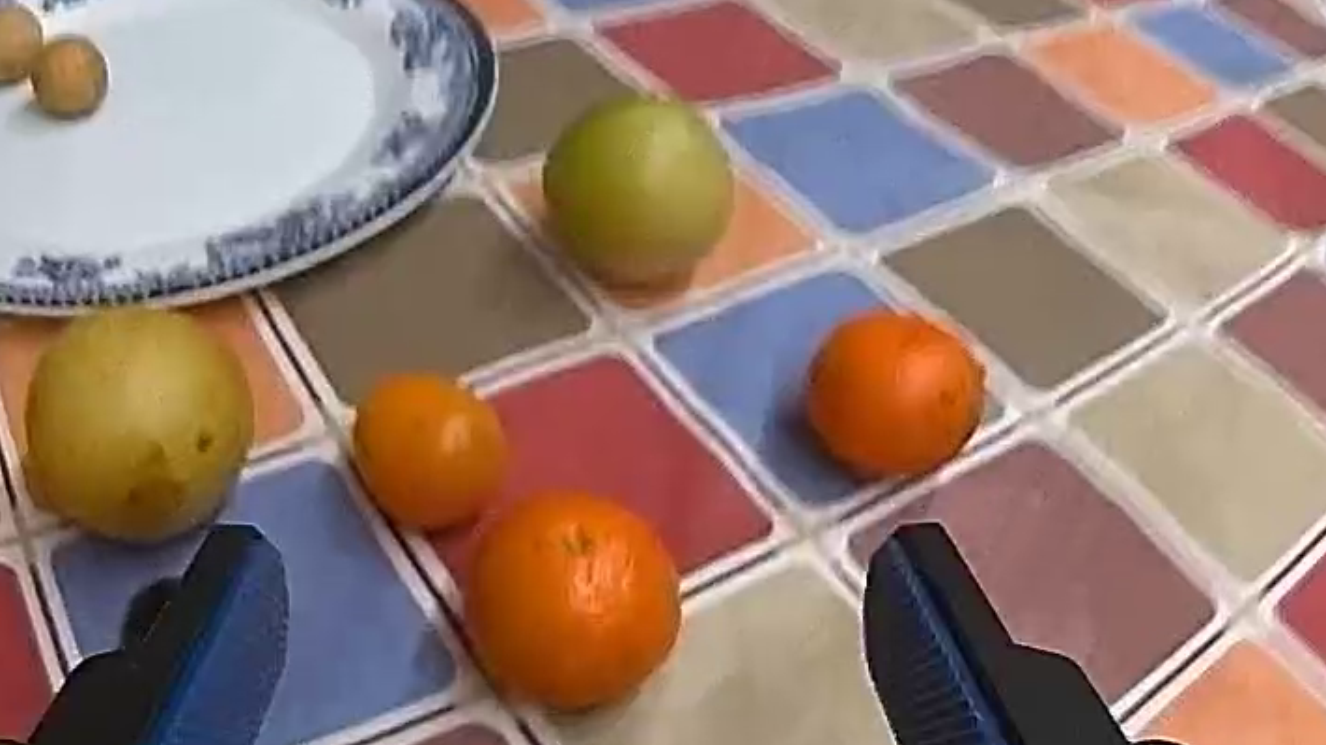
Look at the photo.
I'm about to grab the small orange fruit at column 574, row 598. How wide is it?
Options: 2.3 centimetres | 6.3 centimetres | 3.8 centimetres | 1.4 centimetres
3.8 centimetres

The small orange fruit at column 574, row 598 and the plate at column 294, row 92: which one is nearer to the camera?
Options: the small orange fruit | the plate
the small orange fruit

